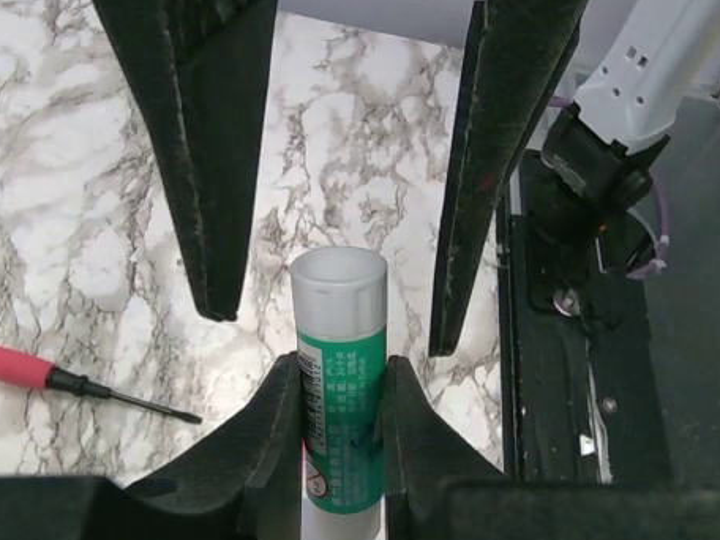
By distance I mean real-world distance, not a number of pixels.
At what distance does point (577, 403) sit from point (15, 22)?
66.6cm

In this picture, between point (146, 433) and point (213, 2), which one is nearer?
point (213, 2)

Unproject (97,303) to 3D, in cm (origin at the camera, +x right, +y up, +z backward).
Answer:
(-20.4, -2.7, -48.4)

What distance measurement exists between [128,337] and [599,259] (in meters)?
0.427

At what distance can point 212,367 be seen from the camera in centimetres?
46.9

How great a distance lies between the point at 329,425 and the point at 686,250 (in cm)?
61.0

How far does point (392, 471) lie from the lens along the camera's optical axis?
3.12 inches

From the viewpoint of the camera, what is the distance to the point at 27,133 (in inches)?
22.50

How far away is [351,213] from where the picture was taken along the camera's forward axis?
57.8 centimetres

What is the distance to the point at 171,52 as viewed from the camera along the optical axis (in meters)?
0.099

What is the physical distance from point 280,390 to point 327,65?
63.2 cm

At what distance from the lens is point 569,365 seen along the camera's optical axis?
517mm

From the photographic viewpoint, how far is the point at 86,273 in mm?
497

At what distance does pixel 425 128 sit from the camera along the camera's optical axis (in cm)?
66.4

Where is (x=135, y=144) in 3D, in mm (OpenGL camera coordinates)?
(-209, 116, -585)

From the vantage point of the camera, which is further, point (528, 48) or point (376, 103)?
point (376, 103)

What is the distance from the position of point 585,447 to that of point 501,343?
0.106 meters

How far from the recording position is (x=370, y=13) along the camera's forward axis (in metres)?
0.754

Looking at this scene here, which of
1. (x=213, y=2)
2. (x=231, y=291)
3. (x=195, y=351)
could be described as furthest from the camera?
(x=195, y=351)

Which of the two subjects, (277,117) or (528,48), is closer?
(528,48)

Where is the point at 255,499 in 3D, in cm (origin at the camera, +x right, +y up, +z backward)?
(-1.2, -2.5, -6.8)

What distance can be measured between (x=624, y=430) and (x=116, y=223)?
455 mm

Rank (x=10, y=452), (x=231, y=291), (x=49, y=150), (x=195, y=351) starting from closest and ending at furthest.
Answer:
1. (x=231, y=291)
2. (x=10, y=452)
3. (x=195, y=351)
4. (x=49, y=150)
